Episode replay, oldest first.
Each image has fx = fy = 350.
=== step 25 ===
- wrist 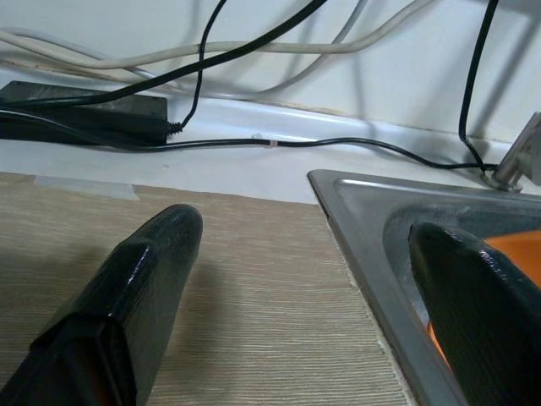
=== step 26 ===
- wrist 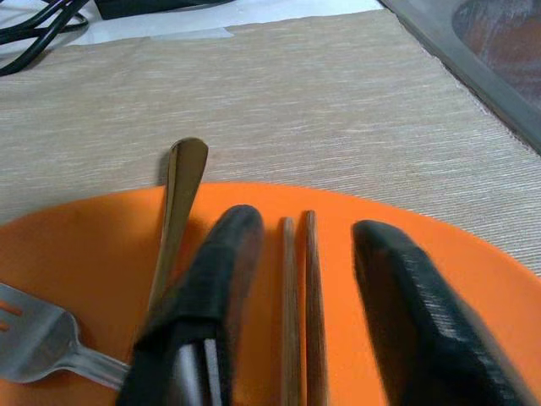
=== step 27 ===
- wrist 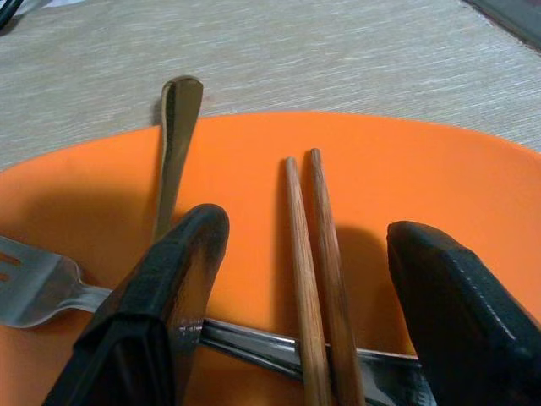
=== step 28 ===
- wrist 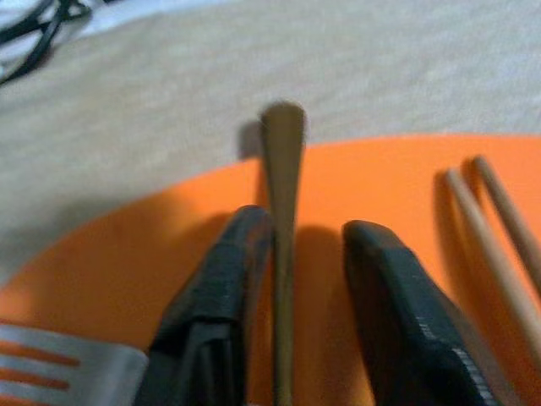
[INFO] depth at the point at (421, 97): 160 mm
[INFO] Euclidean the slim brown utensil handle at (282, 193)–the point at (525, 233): 77 mm
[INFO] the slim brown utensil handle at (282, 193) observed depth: 123 mm
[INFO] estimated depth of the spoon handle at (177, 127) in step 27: 151 mm
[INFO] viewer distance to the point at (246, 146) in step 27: 148 mm
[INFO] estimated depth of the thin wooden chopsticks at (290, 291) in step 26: 132 mm
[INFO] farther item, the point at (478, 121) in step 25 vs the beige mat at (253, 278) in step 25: the point at (478, 121) in step 25
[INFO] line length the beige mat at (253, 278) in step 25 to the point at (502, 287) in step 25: 158 mm
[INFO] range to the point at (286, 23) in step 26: 312 mm
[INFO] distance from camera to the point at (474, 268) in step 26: 131 mm
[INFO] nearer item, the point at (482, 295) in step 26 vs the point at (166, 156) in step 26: the point at (482, 295) in step 26
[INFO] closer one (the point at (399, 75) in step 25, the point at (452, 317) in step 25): the point at (452, 317) in step 25
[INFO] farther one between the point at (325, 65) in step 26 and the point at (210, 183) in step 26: the point at (325, 65) in step 26
